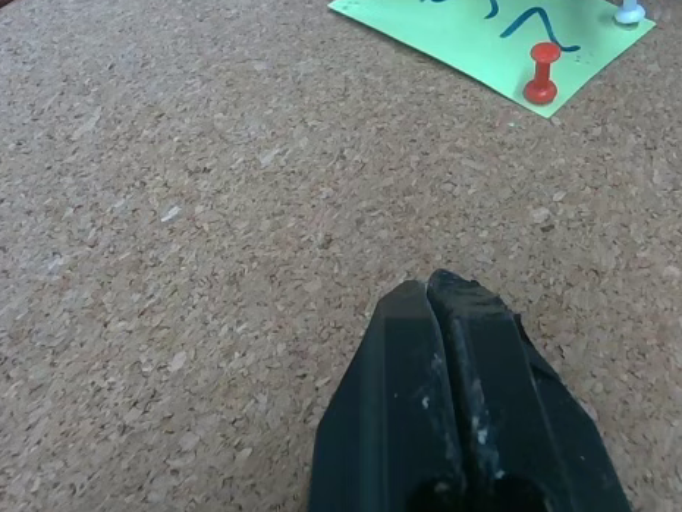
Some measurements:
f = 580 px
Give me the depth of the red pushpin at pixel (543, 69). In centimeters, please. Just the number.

13.0

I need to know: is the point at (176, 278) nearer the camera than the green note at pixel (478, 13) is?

Yes.

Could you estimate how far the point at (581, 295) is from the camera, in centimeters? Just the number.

10.4

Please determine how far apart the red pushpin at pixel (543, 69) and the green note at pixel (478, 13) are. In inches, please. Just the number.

1.7

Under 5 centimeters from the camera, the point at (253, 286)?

No.

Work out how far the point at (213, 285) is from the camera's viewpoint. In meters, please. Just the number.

0.114

